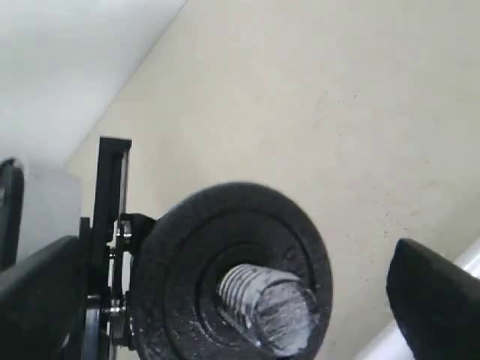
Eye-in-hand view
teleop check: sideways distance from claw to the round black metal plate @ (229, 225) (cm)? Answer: Roughly 0.3 cm to the left for the round black metal plate.
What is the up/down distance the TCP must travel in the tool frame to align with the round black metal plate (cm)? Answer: 0.6 cm up in the wrist view.
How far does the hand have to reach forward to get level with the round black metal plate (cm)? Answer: Roughly 1.4 cm ahead of the tips.
